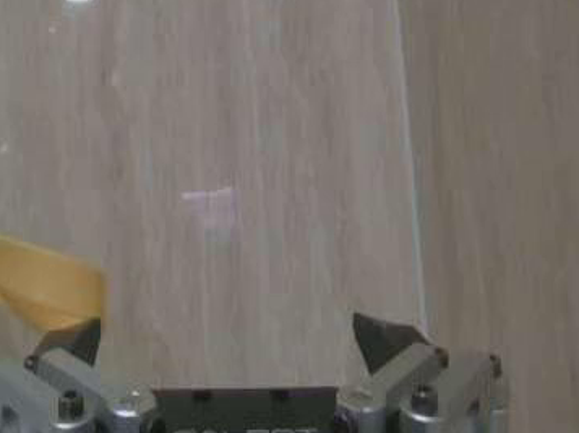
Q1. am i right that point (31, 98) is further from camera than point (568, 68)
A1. yes

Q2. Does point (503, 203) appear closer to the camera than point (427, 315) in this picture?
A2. yes

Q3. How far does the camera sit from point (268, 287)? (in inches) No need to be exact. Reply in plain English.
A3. Looks like 21 inches.

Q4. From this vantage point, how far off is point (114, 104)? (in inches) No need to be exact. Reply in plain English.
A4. That's 20 inches.

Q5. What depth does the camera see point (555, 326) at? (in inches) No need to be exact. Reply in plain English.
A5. 16 inches or so.

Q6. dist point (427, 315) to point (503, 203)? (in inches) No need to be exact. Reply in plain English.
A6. The distance is about 6 inches.

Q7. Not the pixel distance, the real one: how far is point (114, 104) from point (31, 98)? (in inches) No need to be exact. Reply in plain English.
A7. They're about 3 inches apart.

